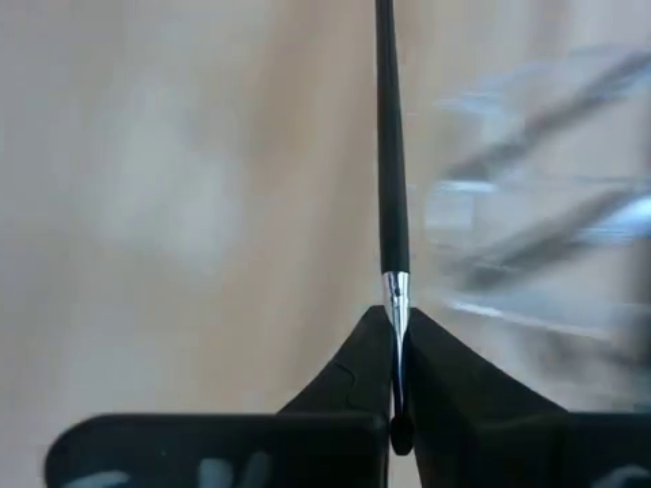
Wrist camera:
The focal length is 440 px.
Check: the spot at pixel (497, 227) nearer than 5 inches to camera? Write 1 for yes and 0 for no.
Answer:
0
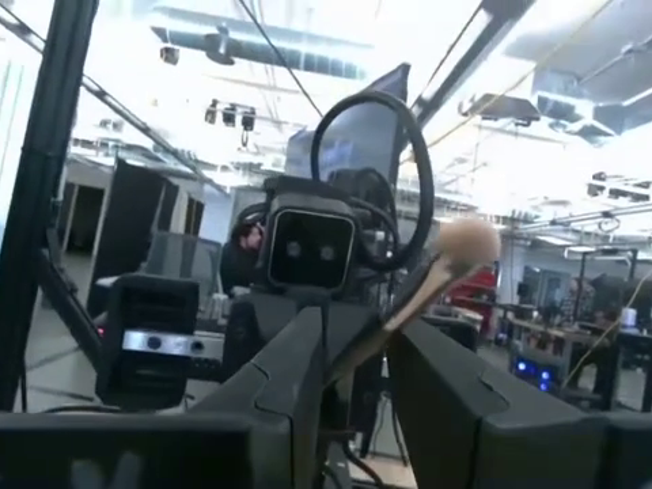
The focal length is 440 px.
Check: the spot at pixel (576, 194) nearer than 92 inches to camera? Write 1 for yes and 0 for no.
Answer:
0
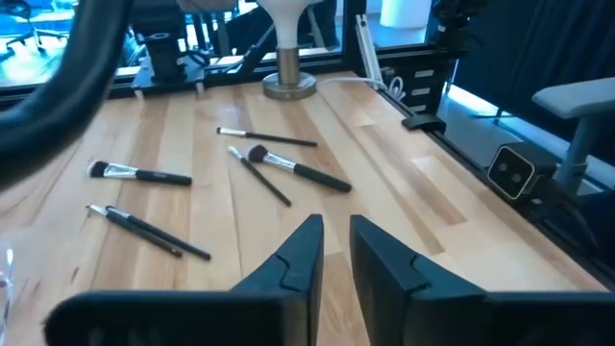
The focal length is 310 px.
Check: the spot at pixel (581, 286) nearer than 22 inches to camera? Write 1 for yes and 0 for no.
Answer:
1
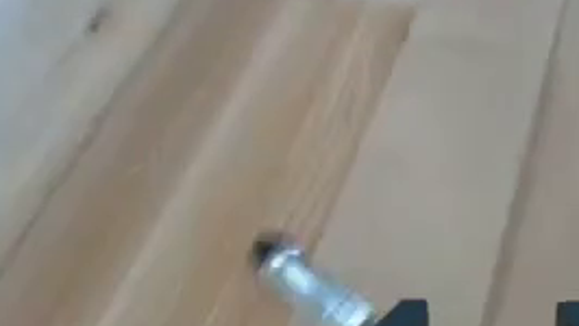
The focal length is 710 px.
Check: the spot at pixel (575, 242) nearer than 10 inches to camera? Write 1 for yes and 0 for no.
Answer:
1
